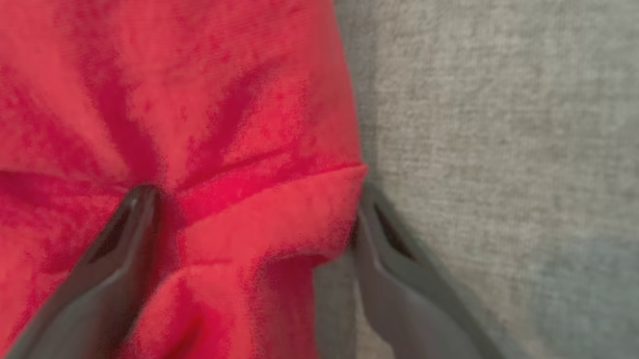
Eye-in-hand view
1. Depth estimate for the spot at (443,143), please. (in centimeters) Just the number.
10.4
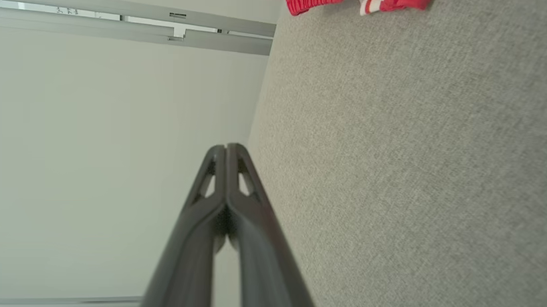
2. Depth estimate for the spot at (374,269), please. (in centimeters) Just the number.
22.8
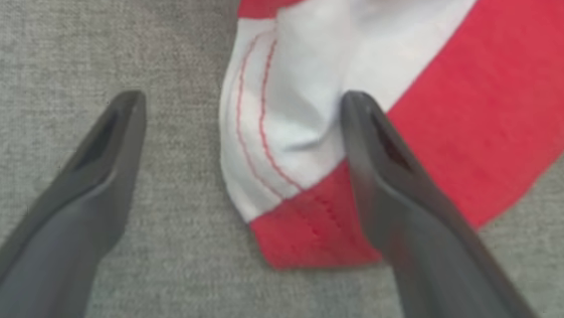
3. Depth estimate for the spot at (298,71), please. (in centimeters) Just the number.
8.9
